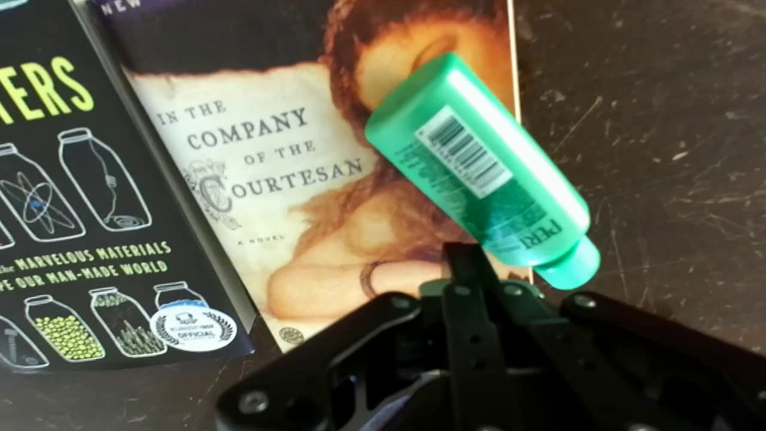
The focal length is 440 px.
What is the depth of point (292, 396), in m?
0.087
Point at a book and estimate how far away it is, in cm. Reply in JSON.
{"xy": [261, 76], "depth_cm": 15.1}
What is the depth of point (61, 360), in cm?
23.4
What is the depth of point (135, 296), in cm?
20.7
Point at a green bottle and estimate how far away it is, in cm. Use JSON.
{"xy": [445, 132], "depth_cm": 13.5}
